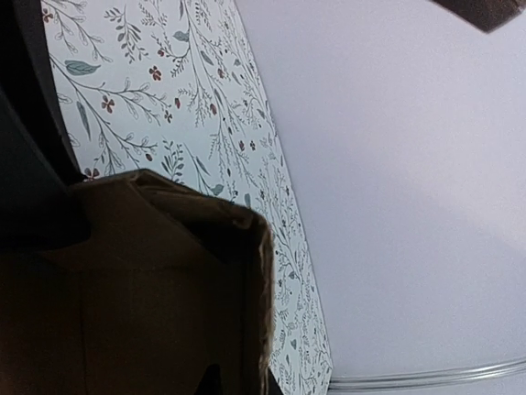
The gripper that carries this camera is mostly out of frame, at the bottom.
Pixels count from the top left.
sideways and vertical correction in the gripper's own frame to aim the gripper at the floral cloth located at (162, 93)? left by 2.7 in, up by 3.1 in
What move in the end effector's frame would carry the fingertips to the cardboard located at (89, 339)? left by 2.9 in, down by 1.1 in, forward by 1.5 in
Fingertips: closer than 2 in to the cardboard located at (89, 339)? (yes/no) no
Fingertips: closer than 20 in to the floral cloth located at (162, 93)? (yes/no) yes
